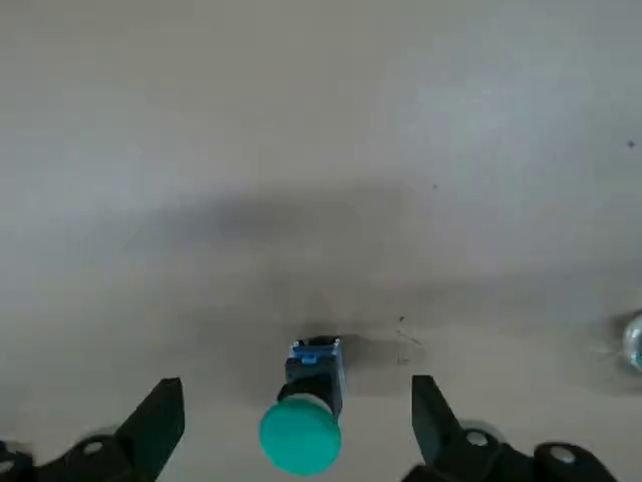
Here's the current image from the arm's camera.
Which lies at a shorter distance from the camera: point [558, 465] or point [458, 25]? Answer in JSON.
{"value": "point [558, 465]"}
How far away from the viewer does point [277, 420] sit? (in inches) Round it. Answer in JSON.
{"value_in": 7}
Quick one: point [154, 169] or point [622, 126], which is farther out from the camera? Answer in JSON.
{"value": "point [154, 169]"}
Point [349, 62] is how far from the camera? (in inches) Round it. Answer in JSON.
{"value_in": 9}
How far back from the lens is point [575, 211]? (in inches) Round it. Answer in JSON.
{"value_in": 8}
